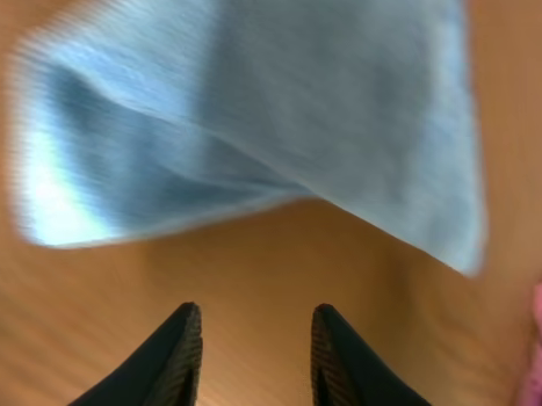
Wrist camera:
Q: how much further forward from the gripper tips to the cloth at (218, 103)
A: 74 mm from the fingertips.
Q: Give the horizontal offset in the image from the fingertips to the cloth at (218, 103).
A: 14 mm to the left.
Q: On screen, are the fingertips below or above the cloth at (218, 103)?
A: In the image, the fingertips are below the cloth at (218, 103).
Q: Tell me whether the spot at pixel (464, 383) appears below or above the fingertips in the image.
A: In the image, the spot at pixel (464, 383) is below the fingertips.
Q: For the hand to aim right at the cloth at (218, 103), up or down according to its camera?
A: Up, in the camera frame.
